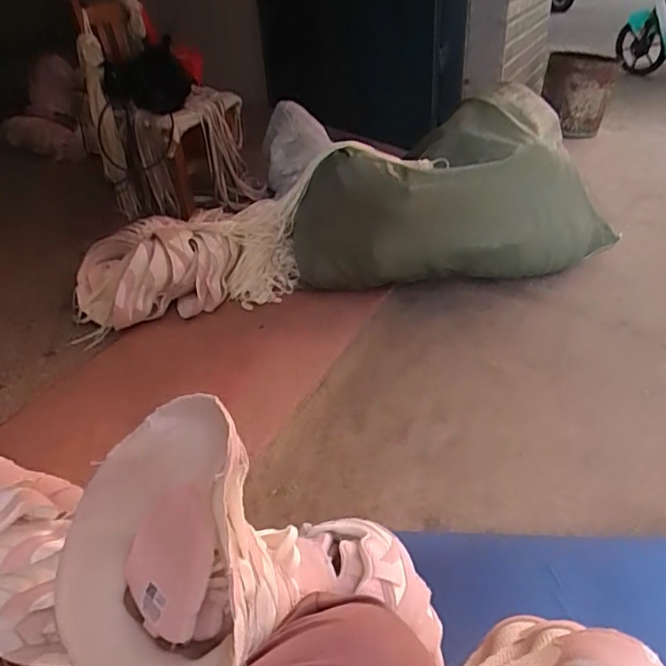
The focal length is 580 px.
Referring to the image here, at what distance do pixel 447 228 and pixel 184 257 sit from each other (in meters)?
0.628

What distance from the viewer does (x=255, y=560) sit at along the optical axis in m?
0.424

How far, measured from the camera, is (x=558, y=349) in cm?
129.2

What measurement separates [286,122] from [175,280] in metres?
0.595

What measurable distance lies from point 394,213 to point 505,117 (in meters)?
0.378

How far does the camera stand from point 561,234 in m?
1.408

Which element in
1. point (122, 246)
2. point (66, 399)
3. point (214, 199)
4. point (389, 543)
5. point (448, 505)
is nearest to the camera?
point (389, 543)

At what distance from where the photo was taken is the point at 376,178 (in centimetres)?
126.9

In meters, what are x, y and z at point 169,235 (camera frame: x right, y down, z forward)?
(-0.388, -0.232, 1.373)

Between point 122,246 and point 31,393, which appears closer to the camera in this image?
point 31,393

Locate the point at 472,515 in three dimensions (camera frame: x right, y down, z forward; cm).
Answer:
(22.5, 29.4, 93.1)

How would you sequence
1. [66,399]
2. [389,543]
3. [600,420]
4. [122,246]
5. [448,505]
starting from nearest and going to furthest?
1. [389,543]
2. [448,505]
3. [600,420]
4. [66,399]
5. [122,246]

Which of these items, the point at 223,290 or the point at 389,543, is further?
the point at 223,290

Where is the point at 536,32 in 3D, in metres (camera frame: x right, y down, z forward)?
(0.865, -1.278, 2.453)

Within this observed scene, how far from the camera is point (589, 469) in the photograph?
99.4 centimetres

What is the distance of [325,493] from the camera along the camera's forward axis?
3.208ft

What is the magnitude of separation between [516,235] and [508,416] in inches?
20.74

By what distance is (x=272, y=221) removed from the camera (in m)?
1.455

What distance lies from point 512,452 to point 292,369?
483 millimetres

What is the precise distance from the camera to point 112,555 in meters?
0.449

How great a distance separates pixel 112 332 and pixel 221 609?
1064 millimetres

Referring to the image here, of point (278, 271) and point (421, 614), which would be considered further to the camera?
point (278, 271)

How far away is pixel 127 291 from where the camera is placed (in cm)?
134.7
